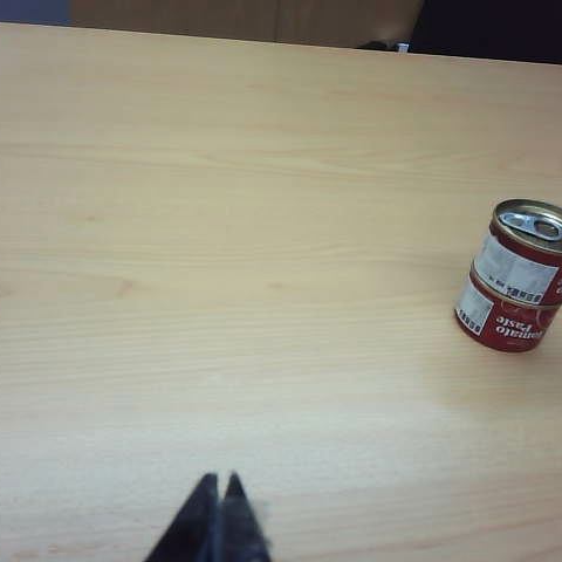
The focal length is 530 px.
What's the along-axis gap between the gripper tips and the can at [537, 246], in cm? Roughly 19.1 cm
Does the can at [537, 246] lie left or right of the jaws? Right
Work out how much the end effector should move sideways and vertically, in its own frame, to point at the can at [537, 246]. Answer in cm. Right 14.6 cm, down 4.0 cm
